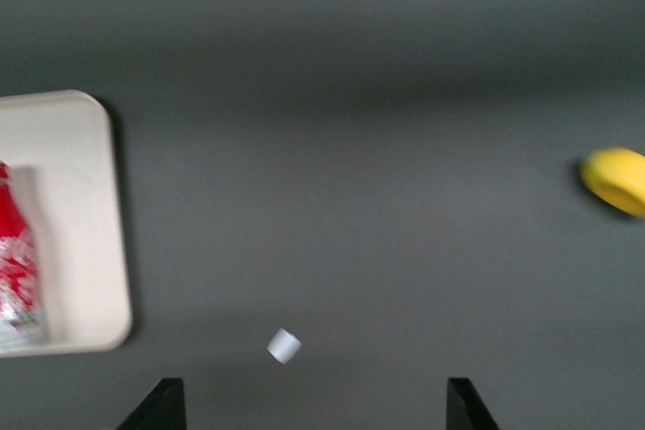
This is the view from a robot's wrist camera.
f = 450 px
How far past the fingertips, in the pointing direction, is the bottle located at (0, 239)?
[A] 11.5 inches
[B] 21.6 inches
A
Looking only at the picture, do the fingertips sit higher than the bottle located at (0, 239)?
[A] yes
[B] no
B
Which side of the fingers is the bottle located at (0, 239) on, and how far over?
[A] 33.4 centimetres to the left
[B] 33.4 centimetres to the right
A
